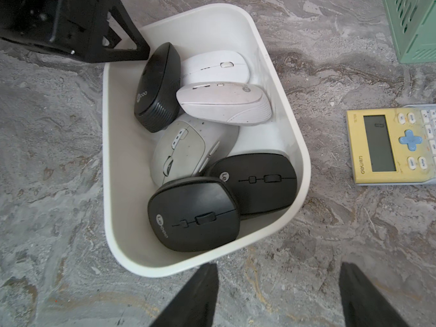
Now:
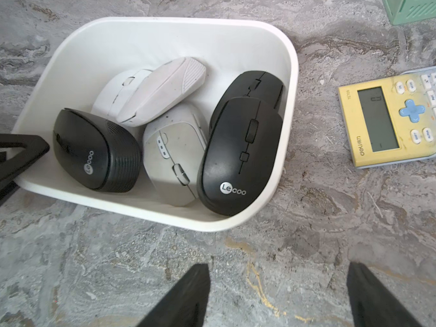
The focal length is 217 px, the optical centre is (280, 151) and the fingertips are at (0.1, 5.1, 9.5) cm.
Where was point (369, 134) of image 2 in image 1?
[370, 155]
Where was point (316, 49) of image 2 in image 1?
[330, 75]
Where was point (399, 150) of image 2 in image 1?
[396, 173]
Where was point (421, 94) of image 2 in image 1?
[419, 126]
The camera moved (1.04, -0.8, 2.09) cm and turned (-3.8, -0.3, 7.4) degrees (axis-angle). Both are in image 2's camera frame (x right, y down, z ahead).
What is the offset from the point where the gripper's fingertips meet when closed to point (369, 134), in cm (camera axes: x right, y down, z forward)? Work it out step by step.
Same point in image 1: (370, 155)
Lens distortion: small
With the camera's turn undone = (370, 155) rotated by (3.8, 0.3, -7.4) degrees = (370, 129)
Shift in y = 129 - 134 = -5 px, too small to triangulate
Depth ≈ 20.0 cm
Right of the camera = (x - centre x) * depth / focal length = (369 - 280) * 20.0 / 217 = 8.2 cm
Down from the camera = (y - centre y) * depth / focal length = (134 - 151) * 20.0 / 217 = -1.6 cm
Offset = (right, down, depth) - fingertips = (8.2, -1.6, 20.0) - (0.1, 5.1, 9.5) = (8.1, -6.7, 10.5) cm
If I closed now, would that point be between the fingertips? no
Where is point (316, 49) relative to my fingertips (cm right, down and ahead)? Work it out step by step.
Same point in image 1: (330, 75)
Lens distortion: small
With the camera's turn undone = (330, 75) rotated by (3.8, 0.3, -7.4) degrees = (321, 52)
Shift in x = 321 - 316 = 5 px, too small to triangulate
Depth ≈ 25.4 cm
Right of the camera ≈ 4.3 cm
Down from the camera ≈ -11.1 cm
Offset = (right, down, depth) - fingertips = (4.3, -11.1, 25.4) - (0.1, 5.1, 9.5) = (4.2, -16.2, 15.9) cm
If I closed now, would that point be between the fingertips? no
